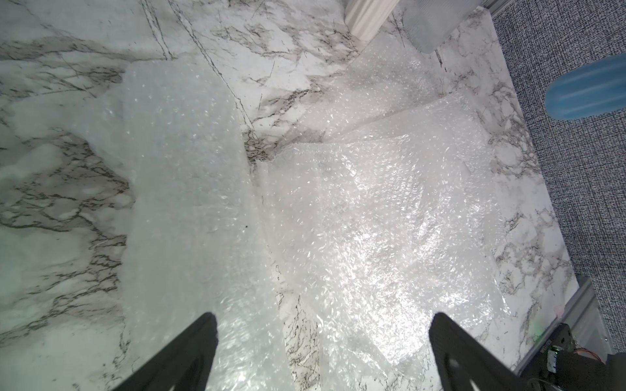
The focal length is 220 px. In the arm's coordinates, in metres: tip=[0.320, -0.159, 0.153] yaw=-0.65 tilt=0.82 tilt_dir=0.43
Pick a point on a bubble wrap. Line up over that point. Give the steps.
Bubble wrap: pixel (377, 209)
Going straight down, the gripper lands at: (275, 295)
Error right in the picture ≈ 0.152 m
Error up in the picture ≈ 0.082 m
Picture right, in the arm's axes = (cos(yaw), sin(yaw)) = (cos(-0.65), sin(-0.65)) = (0.796, -0.605)
Picture up, in the arm's axes = (-sin(yaw), cos(yaw)) = (0.605, 0.796)
Move = error right · picture right + error up · picture up = 0.152 · (0.796, -0.605) + 0.082 · (0.605, 0.796) = (0.171, -0.027) m
New position = tip + move = (0.320, -0.159) + (0.171, -0.027) = (0.491, -0.186) m
Length of the move = √(0.171² + (-0.027)²) = 0.173 m
Lined up to begin with (within 0.02 m)? 0.173 ≥ 0.02, so no
